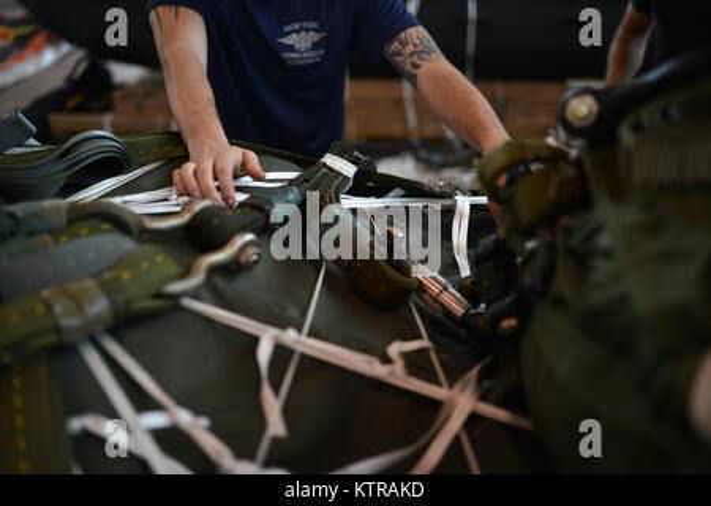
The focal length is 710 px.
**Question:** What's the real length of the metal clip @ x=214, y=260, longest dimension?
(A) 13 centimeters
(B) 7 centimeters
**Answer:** A

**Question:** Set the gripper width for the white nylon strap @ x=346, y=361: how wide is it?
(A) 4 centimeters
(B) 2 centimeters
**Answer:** B

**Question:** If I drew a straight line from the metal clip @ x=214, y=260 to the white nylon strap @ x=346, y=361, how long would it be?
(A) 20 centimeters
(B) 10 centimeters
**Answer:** A

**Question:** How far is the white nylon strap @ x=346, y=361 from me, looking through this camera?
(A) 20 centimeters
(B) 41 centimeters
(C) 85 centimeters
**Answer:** C

